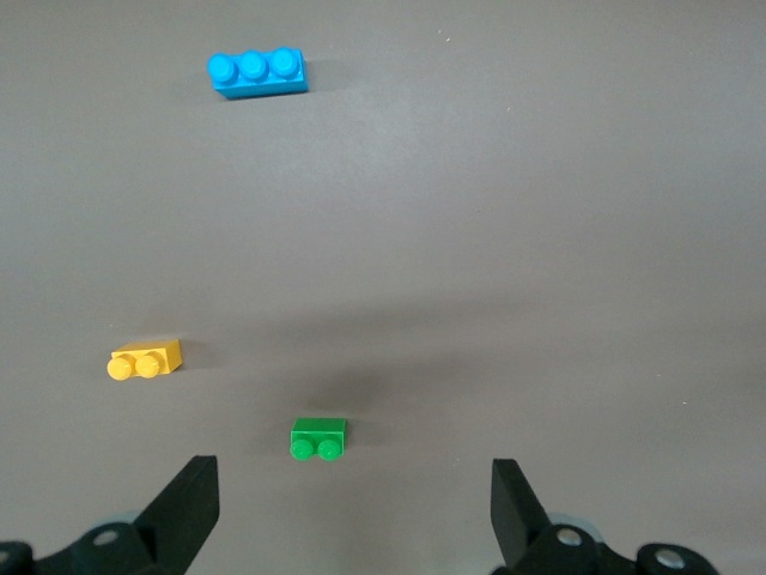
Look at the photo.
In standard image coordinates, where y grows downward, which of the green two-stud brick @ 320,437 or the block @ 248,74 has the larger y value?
the green two-stud brick
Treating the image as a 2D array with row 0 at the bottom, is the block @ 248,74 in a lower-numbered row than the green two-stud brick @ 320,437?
no
